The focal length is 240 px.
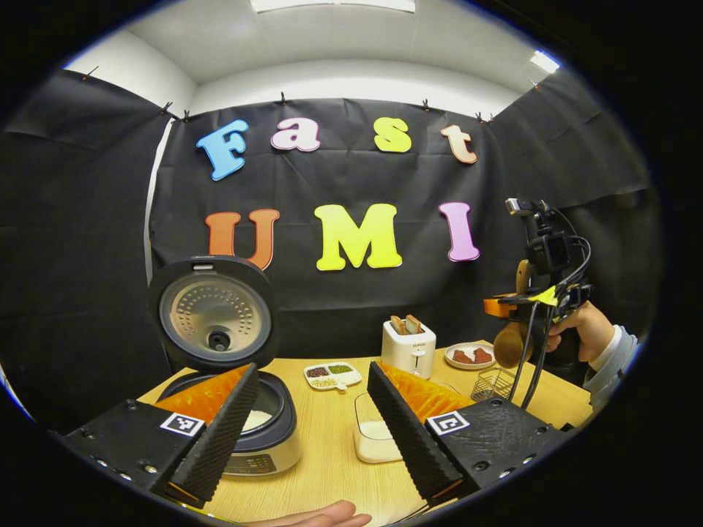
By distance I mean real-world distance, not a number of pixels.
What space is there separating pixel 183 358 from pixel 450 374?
669mm

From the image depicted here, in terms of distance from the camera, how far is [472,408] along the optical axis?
0.227 ft

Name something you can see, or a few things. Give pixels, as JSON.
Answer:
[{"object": "chopstick holder", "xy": [493, 383]}]

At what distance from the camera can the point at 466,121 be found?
0.960 metres

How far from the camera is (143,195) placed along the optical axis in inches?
25.62

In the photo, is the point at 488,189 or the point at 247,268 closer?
the point at 247,268

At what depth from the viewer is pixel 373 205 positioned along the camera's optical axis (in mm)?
902

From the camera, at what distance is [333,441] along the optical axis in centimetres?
31.2

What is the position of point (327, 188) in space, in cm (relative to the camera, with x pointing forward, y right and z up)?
(88.2, -8.8, 33.8)

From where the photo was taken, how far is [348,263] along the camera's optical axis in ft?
2.886

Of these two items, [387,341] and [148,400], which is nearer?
[148,400]

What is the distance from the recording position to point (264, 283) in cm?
33.2

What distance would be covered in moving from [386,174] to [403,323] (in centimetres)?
67.7

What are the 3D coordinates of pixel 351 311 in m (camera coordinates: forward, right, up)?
(0.867, 0.004, -0.205)

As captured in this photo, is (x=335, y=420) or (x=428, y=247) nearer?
(x=335, y=420)

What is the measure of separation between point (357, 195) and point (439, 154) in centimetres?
49.1

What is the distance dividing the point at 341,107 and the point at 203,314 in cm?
113.5

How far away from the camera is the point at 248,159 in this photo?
0.834 meters
